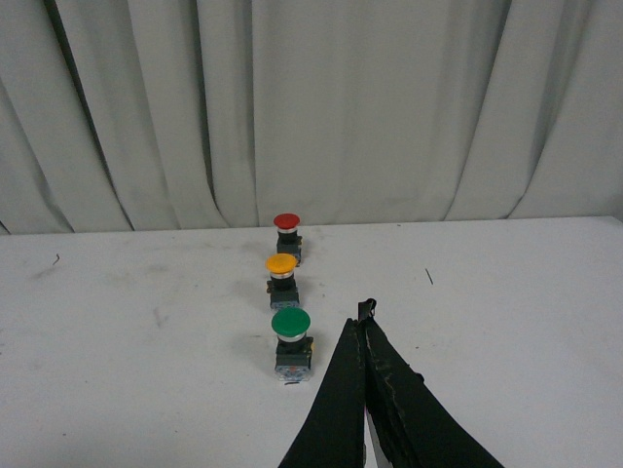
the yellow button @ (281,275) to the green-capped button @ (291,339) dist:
11 centimetres
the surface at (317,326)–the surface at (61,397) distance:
29 centimetres
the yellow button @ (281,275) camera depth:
46 centimetres
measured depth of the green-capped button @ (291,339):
37 centimetres
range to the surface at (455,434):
6 centimetres
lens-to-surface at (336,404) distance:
7 centimetres
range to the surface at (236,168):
63 centimetres
